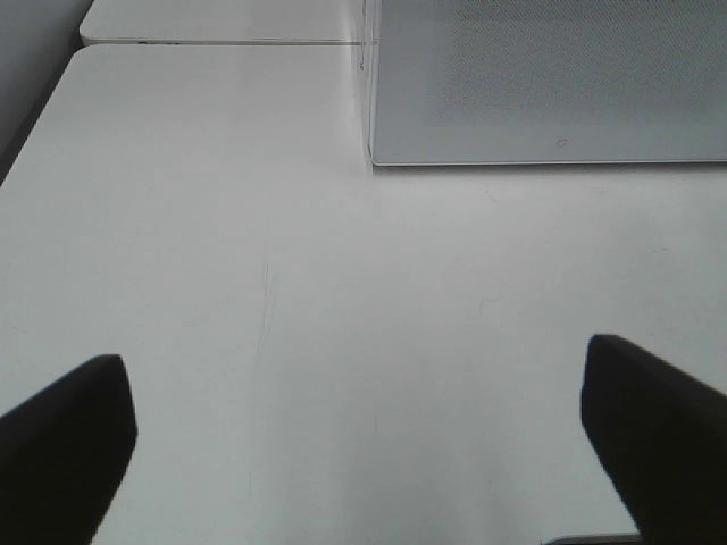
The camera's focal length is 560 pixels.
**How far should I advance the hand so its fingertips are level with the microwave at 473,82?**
37.9 centimeters.

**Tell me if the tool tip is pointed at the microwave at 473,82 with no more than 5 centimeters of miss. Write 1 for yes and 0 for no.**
0

